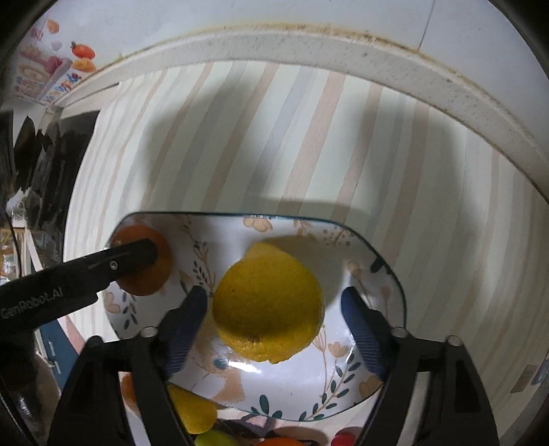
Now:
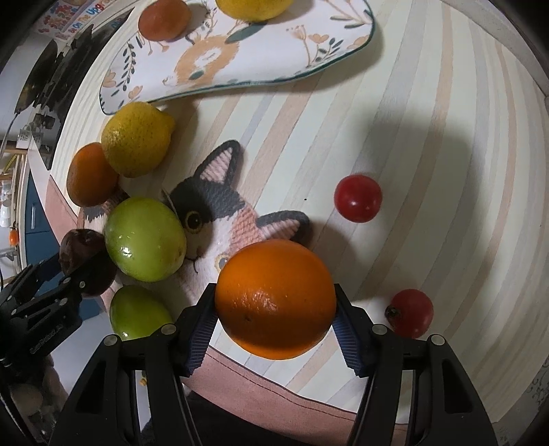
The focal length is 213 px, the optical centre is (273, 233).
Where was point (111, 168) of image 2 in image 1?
hidden
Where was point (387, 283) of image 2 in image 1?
out of view
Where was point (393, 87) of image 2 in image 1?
hidden
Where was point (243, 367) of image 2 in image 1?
out of view
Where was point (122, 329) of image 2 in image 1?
out of view
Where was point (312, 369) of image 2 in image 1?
out of view
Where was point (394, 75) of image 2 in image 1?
hidden
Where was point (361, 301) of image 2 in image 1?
out of view
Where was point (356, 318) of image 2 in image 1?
on the gripper
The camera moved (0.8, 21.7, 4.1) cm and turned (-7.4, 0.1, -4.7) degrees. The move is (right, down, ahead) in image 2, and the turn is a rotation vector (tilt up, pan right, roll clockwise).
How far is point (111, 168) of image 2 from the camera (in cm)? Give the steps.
Match in image 1: hidden, so can't triangulate
Depth ≈ 14.5 cm
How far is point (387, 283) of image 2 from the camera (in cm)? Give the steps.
Match in image 1: out of view, so can't triangulate
Depth ≈ 11.8 cm
